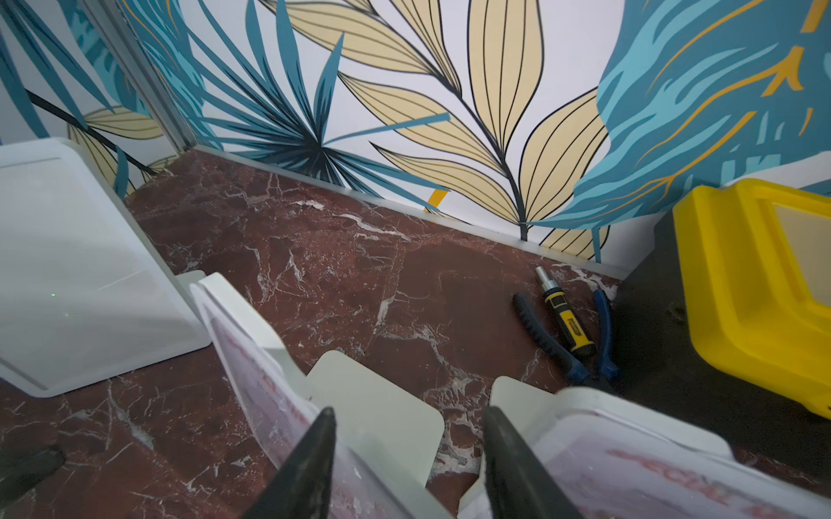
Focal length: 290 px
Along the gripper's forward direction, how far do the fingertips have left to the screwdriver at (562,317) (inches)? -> 8.7
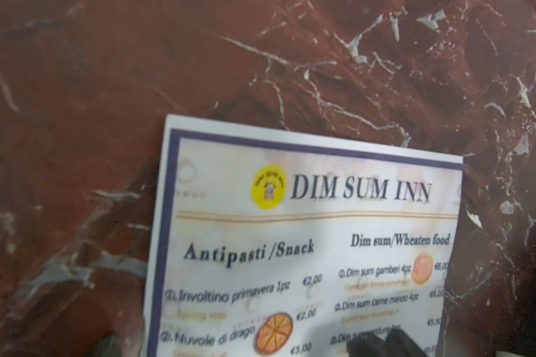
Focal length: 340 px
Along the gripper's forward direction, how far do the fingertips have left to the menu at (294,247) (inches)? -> 1.2
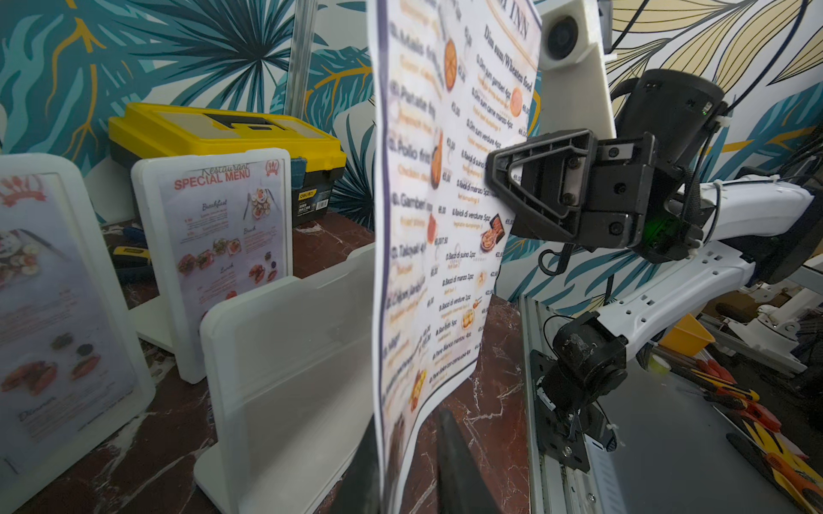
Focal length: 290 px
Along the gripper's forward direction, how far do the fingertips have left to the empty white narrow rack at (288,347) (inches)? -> 3.0
